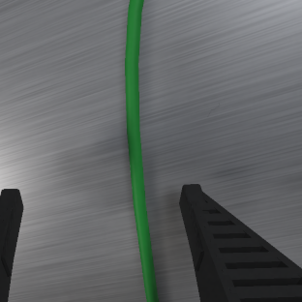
(1) I'm wondering how far point 219,92 is from point 23,19.
(a) 2 inches
(b) 3 inches
Solution: (b)
(2) Report the point-to-point distance between point 140,111 and point 267,180. (in inches) Roughly is fine.
Solution: 2 inches
(3) Where along the depth axis is point 219,92, counting from the camera?
(a) 2 inches
(b) 1 inch
(c) 5 inches
Solution: (c)
(4) Give the depth of point 267,180 relative to the camera.
(a) 3 inches
(b) 5 inches
(c) 8 inches
Solution: (b)
(5) Looking at this photo, what's the depth of point 46,92?
(a) 5 inches
(b) 15 inches
(c) 9 inches
Solution: (a)
(6) How far is point 23,19 from where the picture was taken?
(a) 9 inches
(b) 18 inches
(c) 5 inches
(d) 2 inches
Solution: (c)
(7) At what distance from the camera does point 265,19 appear?
(a) 4 inches
(b) 1 inch
(c) 2 inches
Solution: (a)
(8) So how far away from us is point 140,111 in this picture?
(a) 5 inches
(b) 2 inches
(c) 1 inch
(d) 10 inches
Solution: (a)
